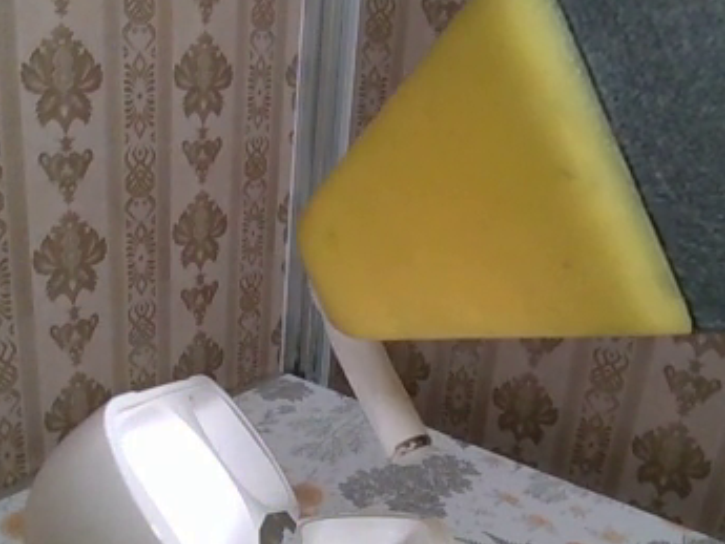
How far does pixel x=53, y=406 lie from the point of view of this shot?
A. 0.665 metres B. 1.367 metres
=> A.
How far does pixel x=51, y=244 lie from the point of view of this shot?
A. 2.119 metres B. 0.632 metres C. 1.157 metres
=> B.
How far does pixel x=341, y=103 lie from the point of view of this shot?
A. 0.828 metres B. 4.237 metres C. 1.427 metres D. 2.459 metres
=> A.
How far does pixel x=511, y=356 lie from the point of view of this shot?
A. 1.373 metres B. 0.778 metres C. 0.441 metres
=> B.
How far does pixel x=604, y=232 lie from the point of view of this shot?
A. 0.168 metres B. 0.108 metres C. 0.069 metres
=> C.
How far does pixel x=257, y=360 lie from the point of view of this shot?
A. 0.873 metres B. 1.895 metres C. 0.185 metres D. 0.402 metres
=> A.
